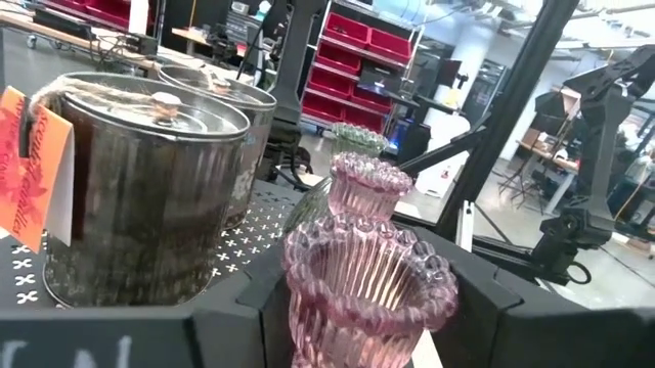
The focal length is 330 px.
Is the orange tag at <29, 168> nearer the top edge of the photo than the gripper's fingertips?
Yes.
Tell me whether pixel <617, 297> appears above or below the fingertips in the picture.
Below.
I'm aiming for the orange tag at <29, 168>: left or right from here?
Left.
